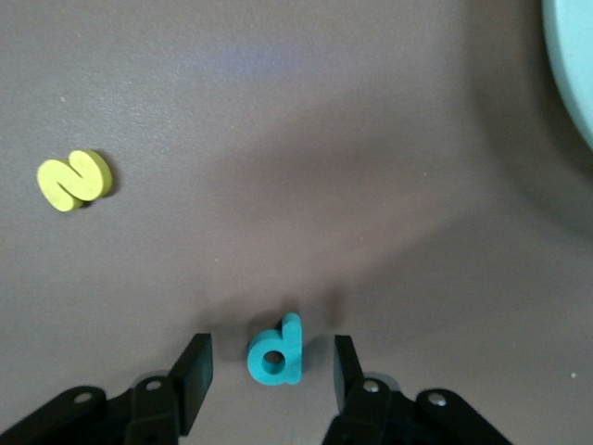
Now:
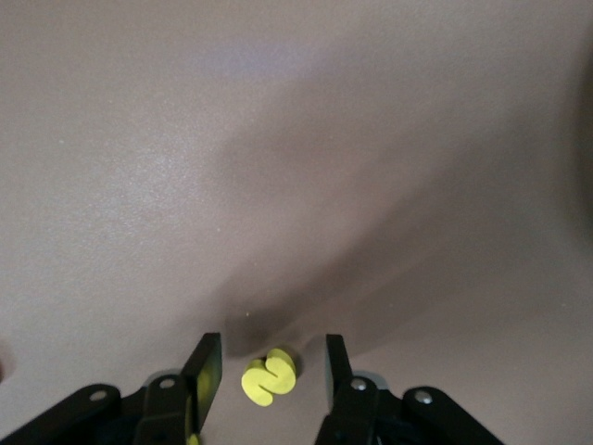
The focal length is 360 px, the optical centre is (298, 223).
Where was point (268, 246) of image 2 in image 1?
[98, 17]
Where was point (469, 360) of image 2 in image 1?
[311, 215]
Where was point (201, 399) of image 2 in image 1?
on the gripper
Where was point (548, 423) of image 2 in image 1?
[383, 307]
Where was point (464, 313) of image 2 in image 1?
[314, 157]
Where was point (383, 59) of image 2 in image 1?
out of view
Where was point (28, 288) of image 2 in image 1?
out of view
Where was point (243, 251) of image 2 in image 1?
[67, 17]
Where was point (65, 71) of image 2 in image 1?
out of view
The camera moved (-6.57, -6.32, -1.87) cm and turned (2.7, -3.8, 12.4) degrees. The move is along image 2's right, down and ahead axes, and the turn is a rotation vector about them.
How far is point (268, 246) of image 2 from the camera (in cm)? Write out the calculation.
Same point in image 1: (98, 17)
Lens distortion: small
Corrected for the turn = (98, 17) rotated by (-2.7, 3.8, -12.4) degrees = (97, 88)
Parallax in x = 97 - 268 = -171 px
Pixels from centre = 97 - 298 = -201 px
Depth = (focal length * move right - pixels from centre * move ahead) / parallax = (360 * (-6.57) - (-201) * (-1.87)) / (-171) = (-2365.2 - 375.87) / (-171) = -2741.07 / (-171) = 16.0 cm
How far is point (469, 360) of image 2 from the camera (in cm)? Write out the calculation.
Same point in image 1: (311, 215)
Lens distortion: small
Corrected for the turn = (311, 215) rotated by (-2.7, 3.8, -12.4) degrees = (335, 227)
Parallax in x = 335 - 469 = -134 px
Pixels from centre = 335 - 298 = 37 px
Depth = (focal length * move right - pixels from centre * move ahead) / parallax = (360 * (-6.57) - 37 * (-1.87)) / (-134) = (-2365.2 - (-69.19)) / (-134) = -2296.01 / (-134) = 17.1 cm
